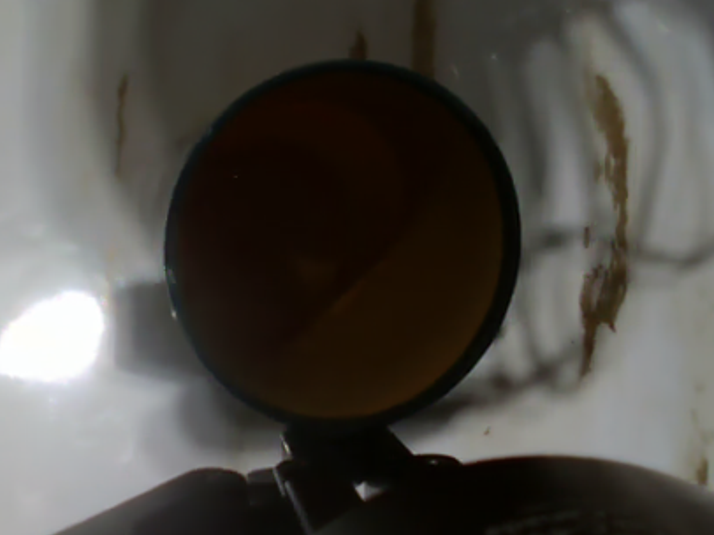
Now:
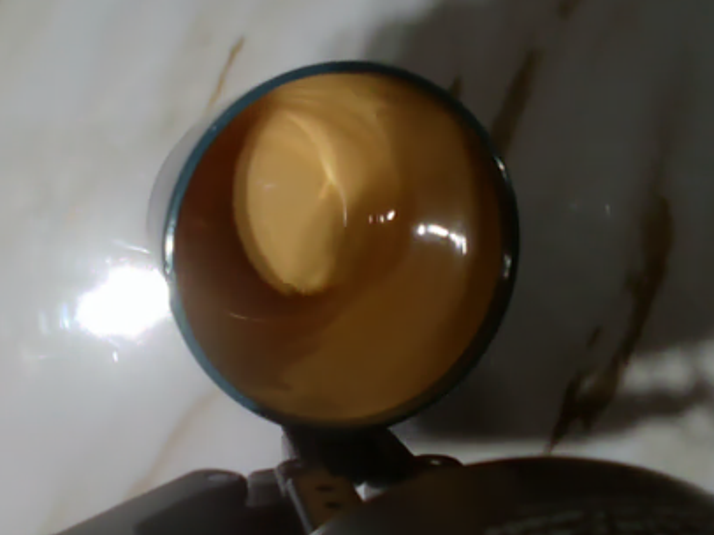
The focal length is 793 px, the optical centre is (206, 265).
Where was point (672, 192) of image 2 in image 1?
[604, 66]
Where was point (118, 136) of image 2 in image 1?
[33, 225]
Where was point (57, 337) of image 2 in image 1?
[51, 463]
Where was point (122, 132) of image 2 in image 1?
[35, 220]
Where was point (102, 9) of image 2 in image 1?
out of view
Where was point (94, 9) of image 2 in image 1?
out of view
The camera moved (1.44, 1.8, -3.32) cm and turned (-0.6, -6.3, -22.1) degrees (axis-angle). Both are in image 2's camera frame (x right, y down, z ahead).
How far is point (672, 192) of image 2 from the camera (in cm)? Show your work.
Same point in image 1: (604, 66)
Lens distortion: small
Corrected for the turn = (604, 66) rotated by (0.6, 6.3, 22.1) degrees = (771, 237)
Parallax in x = 771 - 672 = 99 px
Pixels from centre = 771 - 206 = 565 px
Depth = (focal length * move right - pixels from centre * move ahead) / parallax = (793 * 1.44 - 565 * (-3.32)) / 99 = (1141.92 - (-1875.8)) / 99 = 3017.72 / 99 = 30.5 cm
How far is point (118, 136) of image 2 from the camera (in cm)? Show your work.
Same point in image 1: (33, 225)
Lens distortion: small
Corrected for the turn = (33, 225) rotated by (0.6, 6.3, 22.1) degrees = (149, 173)
Parallax in y = 173 - 136 = 37 px
Pixels from centre = 173 - 265 = -92 px
Depth = (focal length * move down - pixels from centre * move ahead) / parallax = (793 * 1.8 - (-92) * (-3.32)) / 37 = (1427.4 - 305.44) / 37 = 1121.96 / 37 = 30.3 cm
